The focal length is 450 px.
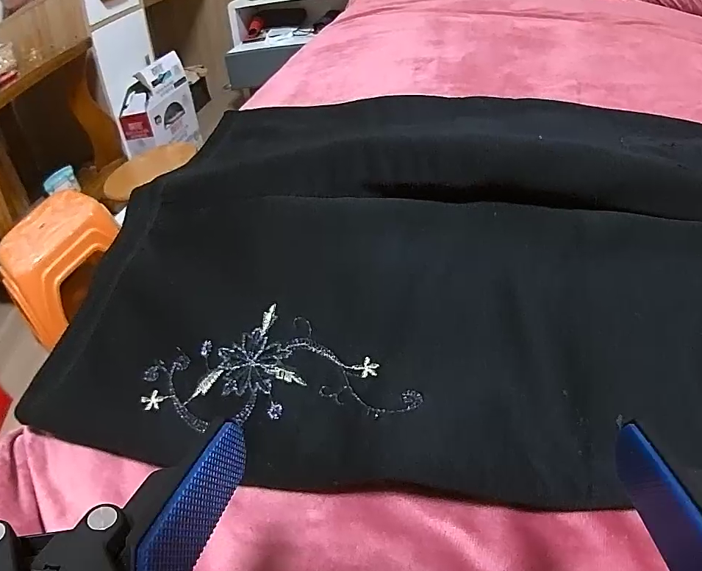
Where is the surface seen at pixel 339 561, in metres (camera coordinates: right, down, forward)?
(-0.009, 0.114, 0.165)

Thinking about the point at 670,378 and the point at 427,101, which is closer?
the point at 670,378

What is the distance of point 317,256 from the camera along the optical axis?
0.901 feet

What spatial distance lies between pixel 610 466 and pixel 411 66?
52.1 cm

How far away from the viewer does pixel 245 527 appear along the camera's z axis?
0.591ft

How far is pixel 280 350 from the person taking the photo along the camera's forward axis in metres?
0.233

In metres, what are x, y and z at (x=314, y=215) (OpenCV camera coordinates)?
(-0.025, -0.046, 0.302)

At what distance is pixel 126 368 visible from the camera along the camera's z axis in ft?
0.796

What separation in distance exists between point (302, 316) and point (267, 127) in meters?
0.265

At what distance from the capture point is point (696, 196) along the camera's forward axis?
10.43 inches

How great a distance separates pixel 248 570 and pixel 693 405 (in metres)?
0.228

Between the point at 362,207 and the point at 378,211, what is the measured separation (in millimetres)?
12

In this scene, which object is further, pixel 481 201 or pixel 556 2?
pixel 556 2

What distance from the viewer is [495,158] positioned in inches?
11.62

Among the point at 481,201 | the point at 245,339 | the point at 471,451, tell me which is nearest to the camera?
the point at 471,451

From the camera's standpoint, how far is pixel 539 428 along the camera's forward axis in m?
0.185

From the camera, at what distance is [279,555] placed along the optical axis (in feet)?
0.556

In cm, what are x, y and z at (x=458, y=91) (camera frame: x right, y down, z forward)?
(11.2, -21.6, 46.2)

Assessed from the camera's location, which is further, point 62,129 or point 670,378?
point 62,129

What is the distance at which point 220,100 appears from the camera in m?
1.864

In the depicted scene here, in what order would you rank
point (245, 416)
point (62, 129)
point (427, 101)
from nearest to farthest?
point (245, 416) → point (427, 101) → point (62, 129)

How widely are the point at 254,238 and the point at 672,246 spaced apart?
27.9 centimetres

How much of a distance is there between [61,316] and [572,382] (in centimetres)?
88.8
